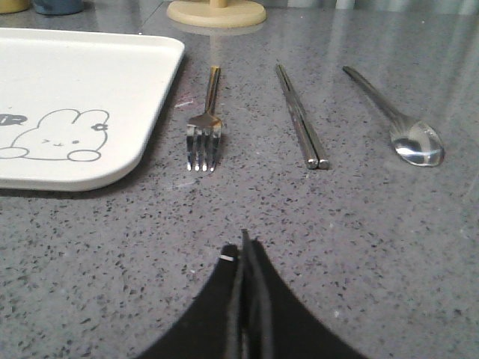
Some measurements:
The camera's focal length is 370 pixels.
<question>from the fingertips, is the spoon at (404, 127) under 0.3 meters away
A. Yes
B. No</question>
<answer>A</answer>
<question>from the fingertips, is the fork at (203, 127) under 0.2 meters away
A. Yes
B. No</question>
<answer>A</answer>
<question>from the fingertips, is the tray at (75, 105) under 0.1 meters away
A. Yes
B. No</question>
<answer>B</answer>
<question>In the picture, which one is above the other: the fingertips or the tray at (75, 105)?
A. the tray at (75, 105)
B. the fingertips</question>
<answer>A</answer>
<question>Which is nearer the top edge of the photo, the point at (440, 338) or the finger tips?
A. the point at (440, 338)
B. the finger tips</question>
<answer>B</answer>
